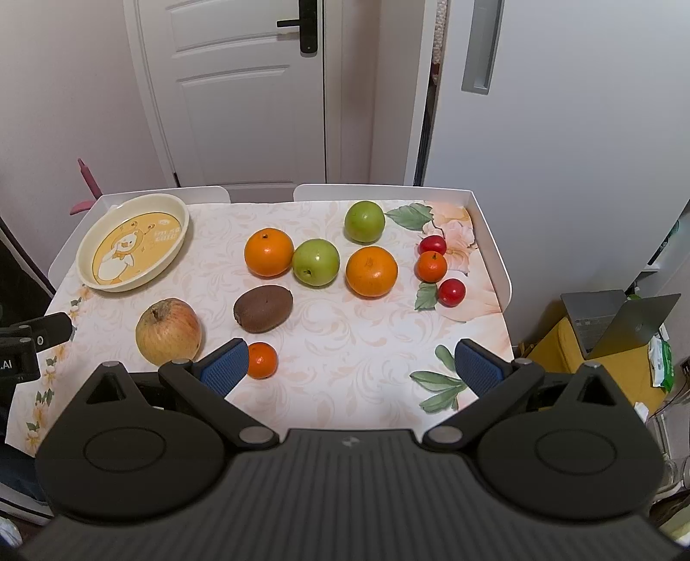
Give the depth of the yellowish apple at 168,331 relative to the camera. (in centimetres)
About 26.5 centimetres.
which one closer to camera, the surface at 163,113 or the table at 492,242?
The table at 492,242, I think.
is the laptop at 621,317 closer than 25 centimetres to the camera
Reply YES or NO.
NO
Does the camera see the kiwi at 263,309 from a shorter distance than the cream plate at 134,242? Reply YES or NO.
YES
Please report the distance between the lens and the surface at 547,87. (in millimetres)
I'd estimate 384 millimetres.
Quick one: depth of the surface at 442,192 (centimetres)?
46.1 centimetres or so.
